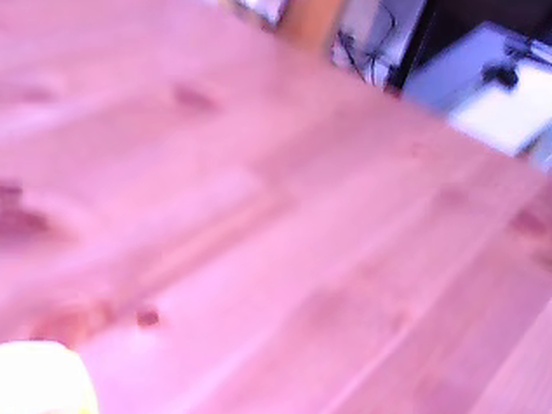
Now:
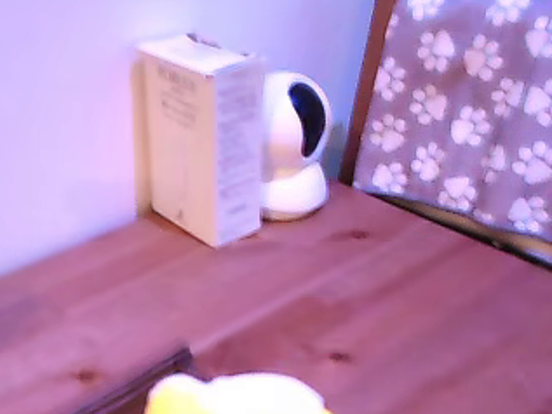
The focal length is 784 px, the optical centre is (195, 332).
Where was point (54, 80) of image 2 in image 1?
out of view
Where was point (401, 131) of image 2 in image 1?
out of view
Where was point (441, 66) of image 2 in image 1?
out of view
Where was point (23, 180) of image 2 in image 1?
out of view
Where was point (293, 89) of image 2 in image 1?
out of view
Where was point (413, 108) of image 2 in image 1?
out of view
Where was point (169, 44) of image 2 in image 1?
out of view
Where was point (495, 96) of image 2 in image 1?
out of view
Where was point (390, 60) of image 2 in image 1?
out of view
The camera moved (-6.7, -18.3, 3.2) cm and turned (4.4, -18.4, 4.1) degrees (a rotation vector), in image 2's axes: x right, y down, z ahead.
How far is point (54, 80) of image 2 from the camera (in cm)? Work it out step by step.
Match in image 1: out of view, so can't triangulate
Depth by eye ≈ 55.4 cm
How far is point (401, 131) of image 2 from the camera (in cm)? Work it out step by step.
Match in image 1: out of view, so can't triangulate
Depth by eye ≈ 68.2 cm
